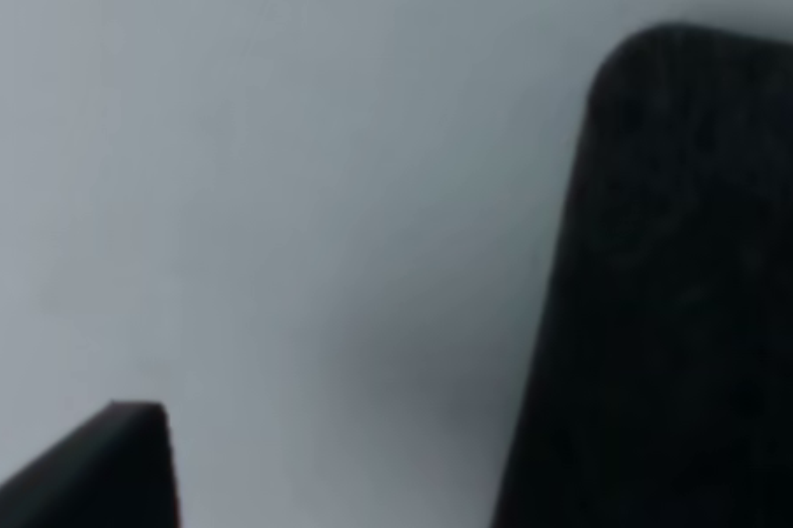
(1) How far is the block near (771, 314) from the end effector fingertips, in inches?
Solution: 1.2 inches.
